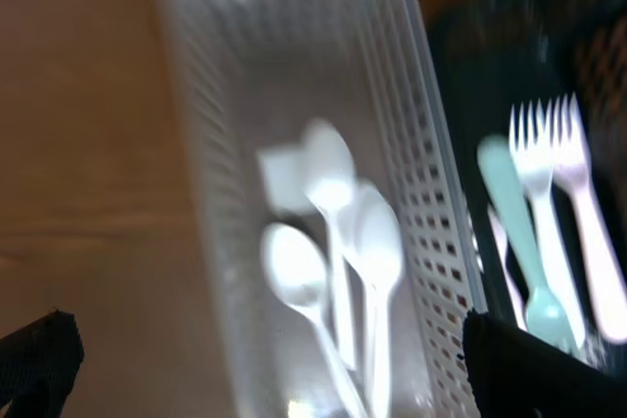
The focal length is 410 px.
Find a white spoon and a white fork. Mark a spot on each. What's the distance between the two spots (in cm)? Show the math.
White spoon: pixel (369, 225), depth ≈ 28.7 cm
White fork: pixel (614, 318), depth ≈ 26.4 cm
Difference in the image plane ≈ 16.4 cm
Depth difference = 28.7 - 26.4 = 2.3 cm
Total distance = √(difference in the image plane² + depth difference²) = √(16.4² + 2.3²) = 16.6 cm
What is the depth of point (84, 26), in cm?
30.6
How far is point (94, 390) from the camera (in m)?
0.294
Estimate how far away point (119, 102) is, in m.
0.302
